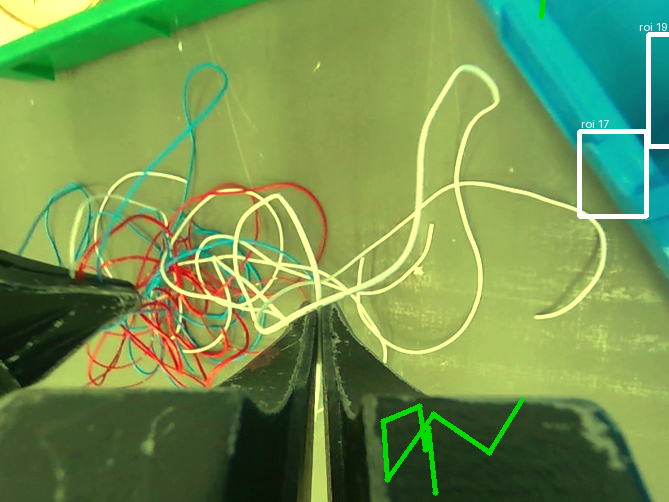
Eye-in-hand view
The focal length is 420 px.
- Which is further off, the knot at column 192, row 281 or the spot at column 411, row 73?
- the knot at column 192, row 281
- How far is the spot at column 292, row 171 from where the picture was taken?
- 29.1 cm
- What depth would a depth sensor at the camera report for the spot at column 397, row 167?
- 26.6 cm
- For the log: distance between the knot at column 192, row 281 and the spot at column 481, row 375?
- 22.4 cm
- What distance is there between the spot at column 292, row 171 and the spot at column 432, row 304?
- 13.1 cm
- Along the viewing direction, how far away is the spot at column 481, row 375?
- 26.6 cm
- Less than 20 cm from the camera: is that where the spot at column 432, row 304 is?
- no
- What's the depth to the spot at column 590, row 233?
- 23.4 cm
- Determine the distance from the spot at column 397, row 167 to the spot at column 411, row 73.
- 5.7 cm
